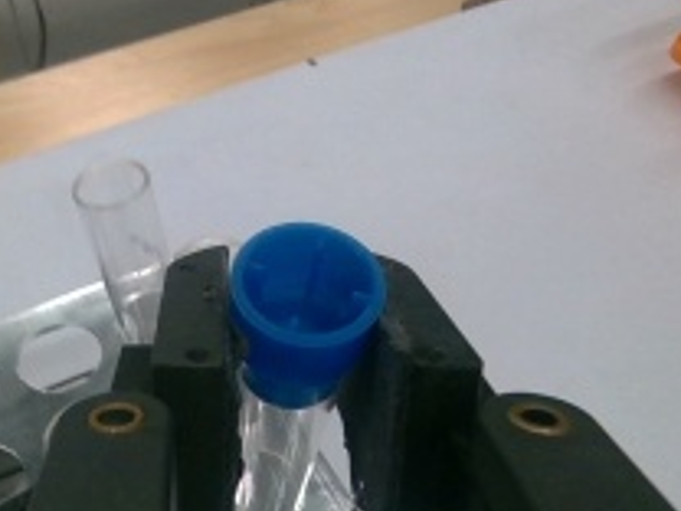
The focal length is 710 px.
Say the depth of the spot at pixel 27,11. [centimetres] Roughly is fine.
157cm
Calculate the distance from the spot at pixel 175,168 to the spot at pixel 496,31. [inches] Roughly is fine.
8in
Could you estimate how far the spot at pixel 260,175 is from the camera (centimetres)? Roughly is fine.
31cm
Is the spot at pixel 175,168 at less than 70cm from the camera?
Yes
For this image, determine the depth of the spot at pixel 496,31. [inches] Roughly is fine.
16in
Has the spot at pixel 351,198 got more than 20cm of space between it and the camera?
Yes
